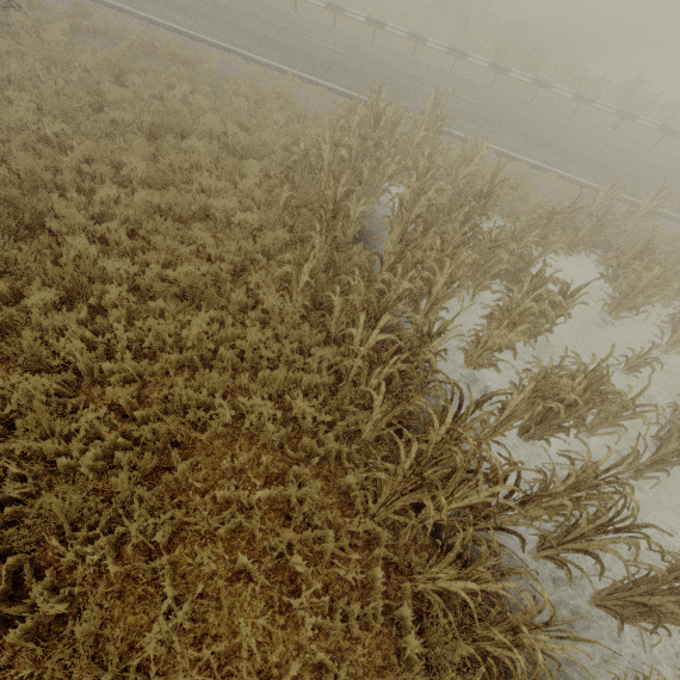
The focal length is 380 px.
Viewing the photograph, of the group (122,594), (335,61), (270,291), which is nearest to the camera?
(122,594)

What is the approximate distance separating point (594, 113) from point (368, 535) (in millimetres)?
23935

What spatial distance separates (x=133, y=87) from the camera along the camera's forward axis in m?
9.77

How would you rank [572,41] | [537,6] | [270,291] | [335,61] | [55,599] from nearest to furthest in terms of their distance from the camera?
1. [55,599]
2. [270,291]
3. [335,61]
4. [572,41]
5. [537,6]

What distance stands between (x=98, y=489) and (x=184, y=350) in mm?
1997

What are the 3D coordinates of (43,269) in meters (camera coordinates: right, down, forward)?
(-4.55, -1.07, 5.93)

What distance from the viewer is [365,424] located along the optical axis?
204 inches

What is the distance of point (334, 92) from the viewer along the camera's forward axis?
528 inches

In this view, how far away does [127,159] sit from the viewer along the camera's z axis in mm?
8063

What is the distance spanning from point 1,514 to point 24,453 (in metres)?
0.82

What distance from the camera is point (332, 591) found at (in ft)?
13.7

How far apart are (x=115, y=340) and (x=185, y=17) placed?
1518 cm

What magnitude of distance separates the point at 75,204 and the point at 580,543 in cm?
930

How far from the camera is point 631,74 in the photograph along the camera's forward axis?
108ft

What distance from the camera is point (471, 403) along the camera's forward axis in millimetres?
3737

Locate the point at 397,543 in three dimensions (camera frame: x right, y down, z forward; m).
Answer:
(0.71, 2.52, 4.62)

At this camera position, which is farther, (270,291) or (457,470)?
(270,291)

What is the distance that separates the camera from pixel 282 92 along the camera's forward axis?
1177cm

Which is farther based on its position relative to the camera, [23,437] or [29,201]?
[29,201]

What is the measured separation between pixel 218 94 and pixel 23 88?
4676 millimetres

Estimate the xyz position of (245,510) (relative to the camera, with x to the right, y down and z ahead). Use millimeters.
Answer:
(-1146, 2061, 4538)

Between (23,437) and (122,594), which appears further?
(23,437)

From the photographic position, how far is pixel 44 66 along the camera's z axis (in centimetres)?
995
